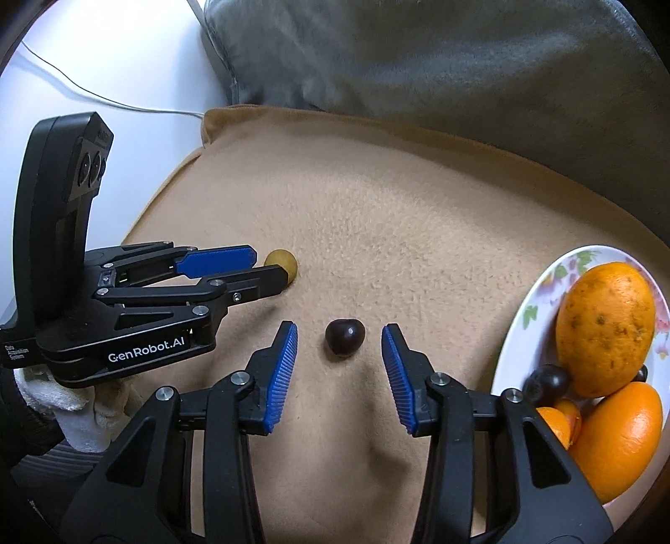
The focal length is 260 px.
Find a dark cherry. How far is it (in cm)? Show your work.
Position in the image: (344, 336)
Endpoints: (324, 338), (364, 338)
Apparent size = 364 − 324 = 40 px
True size ≈ 2.3 cm
Distance from the camera = focal length × true size / apparent size = 260 × 2.3 / 40 = 14.9 cm
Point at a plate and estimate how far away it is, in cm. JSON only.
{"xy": [540, 293], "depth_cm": 10.7}
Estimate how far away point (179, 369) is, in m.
0.17
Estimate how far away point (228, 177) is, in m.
0.27
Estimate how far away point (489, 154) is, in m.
0.17
